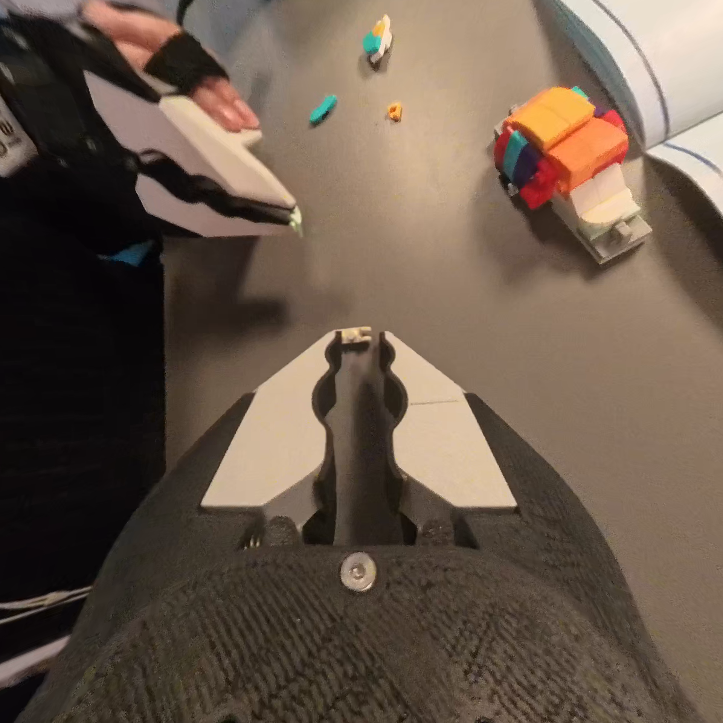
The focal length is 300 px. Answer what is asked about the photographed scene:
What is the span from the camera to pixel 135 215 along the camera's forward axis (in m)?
0.19

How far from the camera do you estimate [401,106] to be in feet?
0.57

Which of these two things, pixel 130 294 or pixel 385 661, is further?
pixel 130 294

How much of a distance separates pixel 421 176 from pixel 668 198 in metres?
0.10

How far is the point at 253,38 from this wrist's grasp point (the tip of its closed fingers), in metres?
0.30

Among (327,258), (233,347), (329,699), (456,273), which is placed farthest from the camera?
(233,347)

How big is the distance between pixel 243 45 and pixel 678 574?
0.43 m

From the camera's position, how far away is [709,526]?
0.09 meters

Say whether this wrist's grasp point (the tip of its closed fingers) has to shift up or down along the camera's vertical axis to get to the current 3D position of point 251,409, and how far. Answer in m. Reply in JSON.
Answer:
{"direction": "down", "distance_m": 0.028}

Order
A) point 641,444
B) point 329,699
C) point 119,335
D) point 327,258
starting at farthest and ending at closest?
point 119,335
point 327,258
point 641,444
point 329,699

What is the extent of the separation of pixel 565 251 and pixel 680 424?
7.3 cm

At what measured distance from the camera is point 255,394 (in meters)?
0.10

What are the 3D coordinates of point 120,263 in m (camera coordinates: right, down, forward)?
(-0.212, -0.087, 0.267)

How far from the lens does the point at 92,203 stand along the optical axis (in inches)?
10.63

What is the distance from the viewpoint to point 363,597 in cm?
4.7

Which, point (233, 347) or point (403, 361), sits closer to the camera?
point (403, 361)

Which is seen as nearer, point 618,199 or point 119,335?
point 618,199

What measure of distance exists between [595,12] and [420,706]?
0.717ft

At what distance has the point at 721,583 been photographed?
0.09m

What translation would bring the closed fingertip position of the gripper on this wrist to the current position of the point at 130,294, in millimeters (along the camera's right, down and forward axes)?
(-193, -43, 101)

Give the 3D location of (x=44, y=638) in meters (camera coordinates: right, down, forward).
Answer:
(-0.183, 0.160, 0.175)

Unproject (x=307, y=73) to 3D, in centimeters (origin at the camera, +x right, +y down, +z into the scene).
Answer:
(-3.9, -20.8, 21.9)

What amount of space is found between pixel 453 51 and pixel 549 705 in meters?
0.25

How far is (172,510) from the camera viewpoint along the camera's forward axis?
6.3 cm

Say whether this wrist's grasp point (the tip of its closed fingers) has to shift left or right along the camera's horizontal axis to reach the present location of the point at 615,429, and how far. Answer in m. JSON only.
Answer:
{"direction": "right", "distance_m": 0.090}

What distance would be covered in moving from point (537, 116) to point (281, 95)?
0.20m

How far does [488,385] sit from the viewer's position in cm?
12.9
